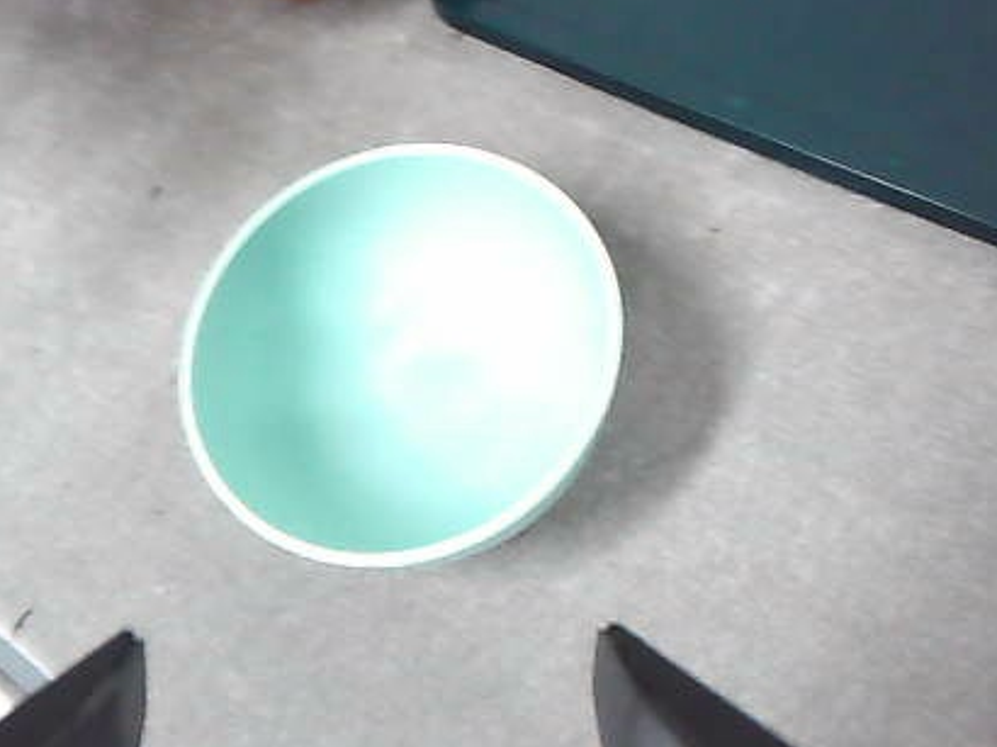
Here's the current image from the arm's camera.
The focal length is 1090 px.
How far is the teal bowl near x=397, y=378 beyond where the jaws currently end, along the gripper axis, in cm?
22.1cm

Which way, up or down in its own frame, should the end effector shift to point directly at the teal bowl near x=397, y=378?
Down

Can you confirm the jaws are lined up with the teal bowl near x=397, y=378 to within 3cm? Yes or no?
No

